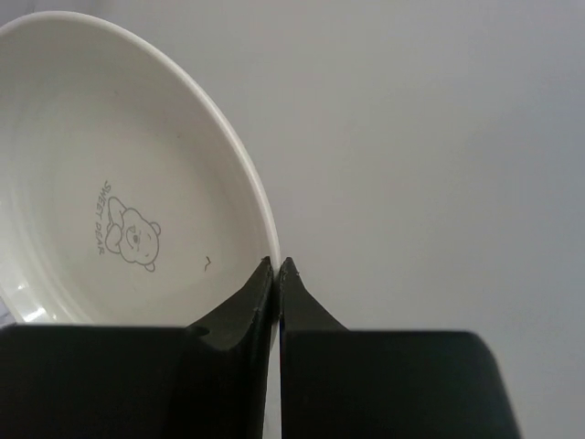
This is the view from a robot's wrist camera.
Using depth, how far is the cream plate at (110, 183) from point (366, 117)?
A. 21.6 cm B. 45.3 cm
A
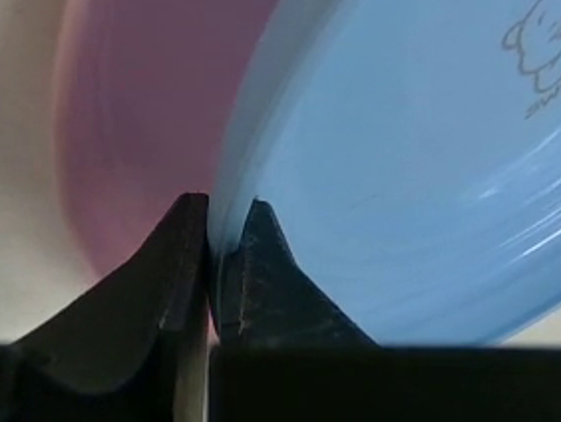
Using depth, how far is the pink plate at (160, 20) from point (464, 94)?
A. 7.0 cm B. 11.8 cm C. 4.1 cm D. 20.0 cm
A
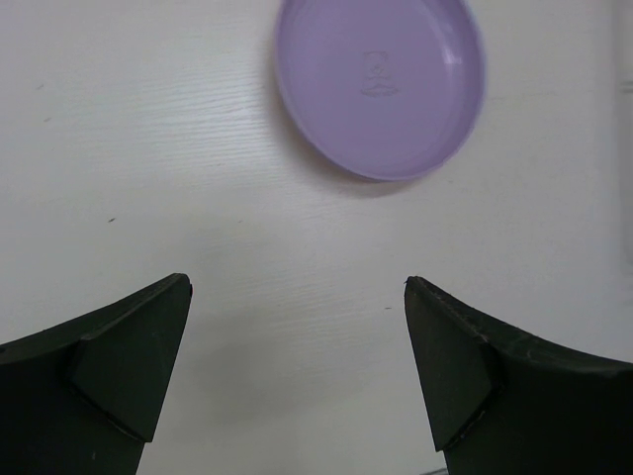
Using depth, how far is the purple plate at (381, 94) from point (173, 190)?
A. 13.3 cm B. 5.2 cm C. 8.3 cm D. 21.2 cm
D
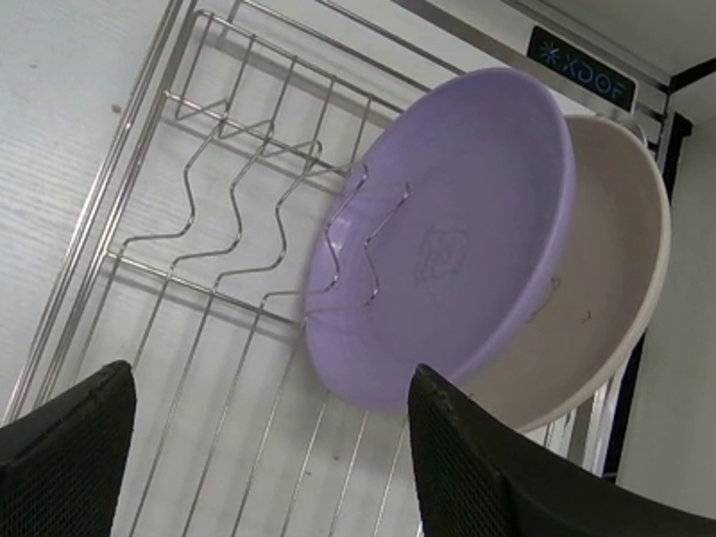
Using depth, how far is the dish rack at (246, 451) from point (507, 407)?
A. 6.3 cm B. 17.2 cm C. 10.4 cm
B
